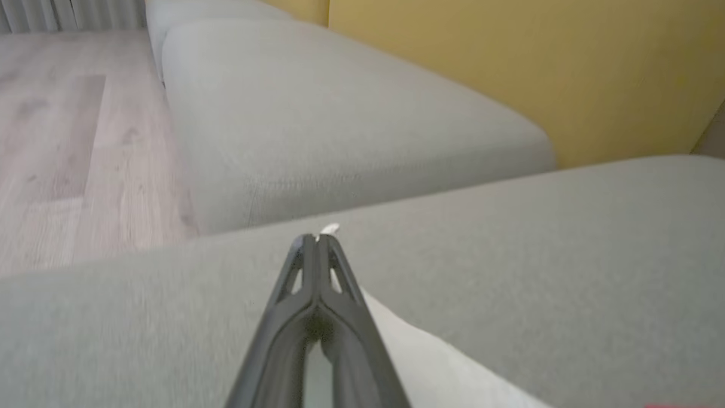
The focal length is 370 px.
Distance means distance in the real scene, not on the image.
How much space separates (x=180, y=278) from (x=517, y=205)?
292mm

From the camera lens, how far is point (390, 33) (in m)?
1.083

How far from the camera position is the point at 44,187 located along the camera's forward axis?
0.879 m

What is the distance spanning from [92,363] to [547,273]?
0.928ft

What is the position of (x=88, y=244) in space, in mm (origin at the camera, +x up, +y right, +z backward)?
(-88, -604, -732)

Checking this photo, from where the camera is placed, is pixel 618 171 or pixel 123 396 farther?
pixel 618 171

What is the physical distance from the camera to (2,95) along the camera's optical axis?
53.70 inches

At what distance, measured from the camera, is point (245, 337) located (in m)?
0.190

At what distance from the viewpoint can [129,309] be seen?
0.655 feet

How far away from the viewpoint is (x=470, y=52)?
83.5cm

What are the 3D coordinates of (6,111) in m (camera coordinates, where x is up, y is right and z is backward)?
(0.365, -1.374, -1.236)

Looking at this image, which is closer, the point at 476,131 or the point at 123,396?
the point at 123,396

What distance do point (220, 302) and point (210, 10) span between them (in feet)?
4.924

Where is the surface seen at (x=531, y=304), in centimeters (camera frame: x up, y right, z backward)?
(-6.2, 10.3, -23.6)

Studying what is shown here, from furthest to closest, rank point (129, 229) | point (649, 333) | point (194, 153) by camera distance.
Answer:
point (129, 229), point (194, 153), point (649, 333)

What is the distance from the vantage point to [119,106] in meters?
1.388

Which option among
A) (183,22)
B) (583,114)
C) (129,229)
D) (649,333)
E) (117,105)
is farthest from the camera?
(117,105)

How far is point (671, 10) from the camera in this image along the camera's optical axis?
551mm

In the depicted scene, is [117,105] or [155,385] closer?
[155,385]

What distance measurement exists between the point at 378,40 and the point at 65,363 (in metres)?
1.149

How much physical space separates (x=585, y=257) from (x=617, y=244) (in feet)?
0.136

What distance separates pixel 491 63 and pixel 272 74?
1.463 feet

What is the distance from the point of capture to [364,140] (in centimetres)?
50.0
